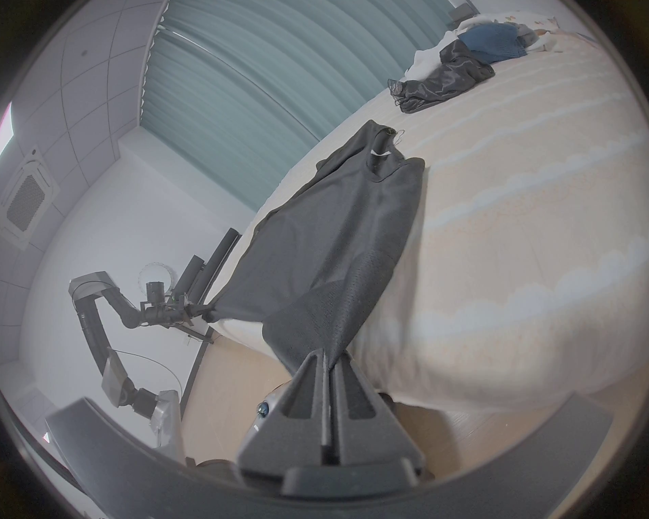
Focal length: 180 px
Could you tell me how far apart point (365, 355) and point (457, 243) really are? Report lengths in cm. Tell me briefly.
The vector from point (365, 355) to point (457, 243) has a length of 10 cm.
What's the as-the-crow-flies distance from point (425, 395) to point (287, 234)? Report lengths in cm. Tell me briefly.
Taking depth into account, point (425, 395) and point (287, 234) are 32 cm apart.
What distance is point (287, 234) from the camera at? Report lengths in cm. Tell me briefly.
Point (287, 234) sits 35 cm from the camera.
